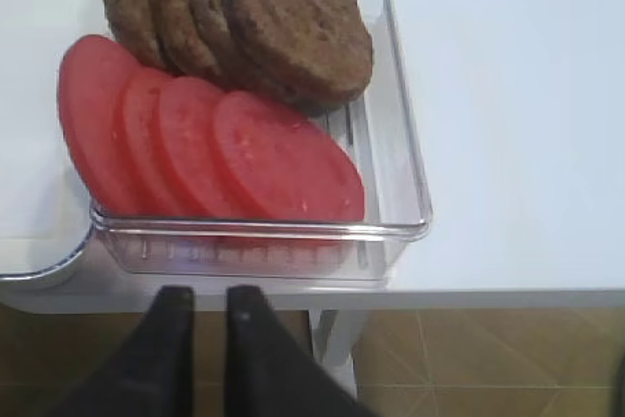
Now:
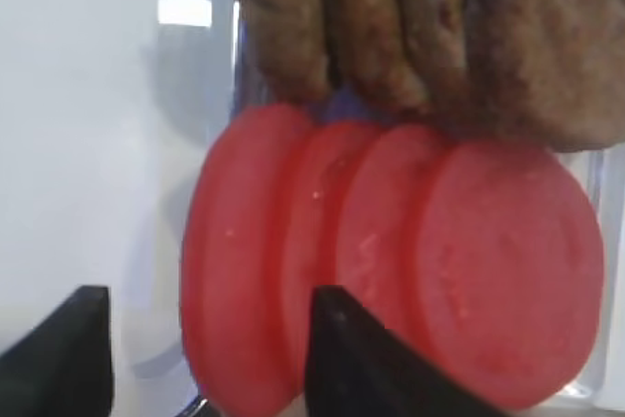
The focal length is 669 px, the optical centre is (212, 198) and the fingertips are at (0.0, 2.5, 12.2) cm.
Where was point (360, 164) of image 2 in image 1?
[174, 84]
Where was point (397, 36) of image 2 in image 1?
[191, 24]
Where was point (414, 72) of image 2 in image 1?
[204, 42]
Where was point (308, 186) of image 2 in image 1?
[142, 89]
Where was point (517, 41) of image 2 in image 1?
[247, 7]
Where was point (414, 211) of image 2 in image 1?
[212, 106]
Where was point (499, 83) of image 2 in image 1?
[243, 27]
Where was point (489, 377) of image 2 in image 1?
[279, 206]
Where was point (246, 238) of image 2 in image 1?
[97, 102]
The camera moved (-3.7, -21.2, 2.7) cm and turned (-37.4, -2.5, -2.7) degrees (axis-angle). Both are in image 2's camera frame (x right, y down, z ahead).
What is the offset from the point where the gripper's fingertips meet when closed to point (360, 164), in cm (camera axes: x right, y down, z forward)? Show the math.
In image 1: (174, 84)
Lens distortion: small
With the camera's turn undone = (174, 84) rotated by (37.4, 2.5, 2.7) degrees = (216, -522)
Shift in y = -522 - 164 = -686 px
Pixels from centre = -522 - 198 = -720 px
Depth = (focal length * move down - pixels from centre * move ahead) / shift = (669 * (-21.2) - (-720) * 2.7) / (-686) = (-14182.8 - (-1944)) / (-686) = -12238.8 / (-686) = 17.8 cm
Right of the camera = (x - centre x) * depth / focal length = (360 - 212) * 17.8 / 669 = 3.9 cm
Down from the camera = (y - centre y) * depth / focal length = (164 - 198) * 17.8 / 669 = -0.9 cm
Offset = (right, down, depth) - fingertips = (3.9, -0.9, 17.8) - (0.0, 2.5, 12.2) = (3.9, -3.4, 5.6) cm
Between the fingers? no
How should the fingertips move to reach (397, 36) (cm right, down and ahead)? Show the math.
In image 1: (191, 24)
Lens distortion: small
With the camera's turn undone = (191, 24) rotated by (37.4, 2.5, 2.7) degrees = (246, -658)
Shift in y = -658 - 36 = -694 px
Pixels from centre = -658 - 198 = -856 px
Depth = (focal length * move down - pixels from centre * move ahead) / shift = (669 * (-21.2) - (-856) * 2.7) / (-694) = (-14182.8 - (-2311.2)) / (-694) = -11871.6 / (-694) = 17.1 cm
Right of the camera = (x - centre x) * depth / focal length = (397 - 212) * 17.1 / 669 = 4.7 cm
Down from the camera = (y - centre y) * depth / focal length = (36 - 198) * 17.1 / 669 = -4.1 cm
Offset = (right, down, depth) - fingertips = (4.7, -4.1, 17.1) - (0.0, 2.5, 12.2) = (4.7, -6.6, 4.9) cm
Between the fingers? no
